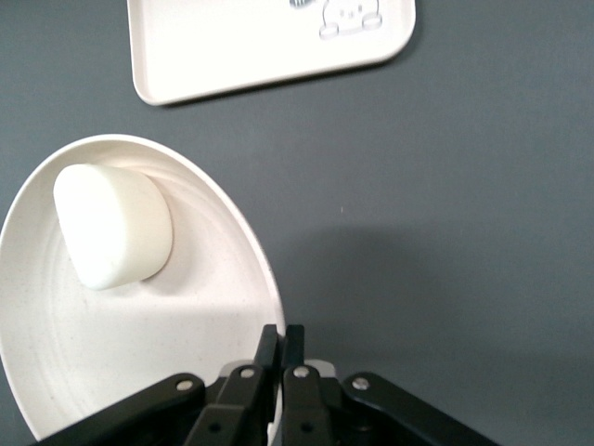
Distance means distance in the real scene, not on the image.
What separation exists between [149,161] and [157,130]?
219mm

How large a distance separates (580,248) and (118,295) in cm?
35.0

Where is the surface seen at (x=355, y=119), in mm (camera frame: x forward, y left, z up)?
(338, -52, 99)

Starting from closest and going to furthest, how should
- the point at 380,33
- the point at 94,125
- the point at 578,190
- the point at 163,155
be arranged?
the point at 163,155 → the point at 578,190 → the point at 380,33 → the point at 94,125

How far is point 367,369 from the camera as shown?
0.344 m

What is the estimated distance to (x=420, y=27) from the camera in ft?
1.041

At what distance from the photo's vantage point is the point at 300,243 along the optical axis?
0.359 m

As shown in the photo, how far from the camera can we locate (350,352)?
34.8 cm

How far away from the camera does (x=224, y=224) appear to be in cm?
19.6

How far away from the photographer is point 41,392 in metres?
0.219

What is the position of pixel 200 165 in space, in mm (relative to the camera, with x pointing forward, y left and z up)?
(389, 108, 63)

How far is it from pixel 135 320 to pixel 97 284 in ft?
0.138

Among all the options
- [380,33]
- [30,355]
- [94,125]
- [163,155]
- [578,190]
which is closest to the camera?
[163,155]

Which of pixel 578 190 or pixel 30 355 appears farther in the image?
pixel 578 190

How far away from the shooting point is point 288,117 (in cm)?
35.7

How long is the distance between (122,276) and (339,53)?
0.271 m

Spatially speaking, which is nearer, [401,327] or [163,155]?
[163,155]

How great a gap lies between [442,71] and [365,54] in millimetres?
70

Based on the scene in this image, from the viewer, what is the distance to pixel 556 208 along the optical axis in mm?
292

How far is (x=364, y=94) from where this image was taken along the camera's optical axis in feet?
1.097

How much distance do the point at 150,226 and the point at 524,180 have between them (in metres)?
0.291

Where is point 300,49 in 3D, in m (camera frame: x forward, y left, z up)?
(0.348, -0.001, 0.170)
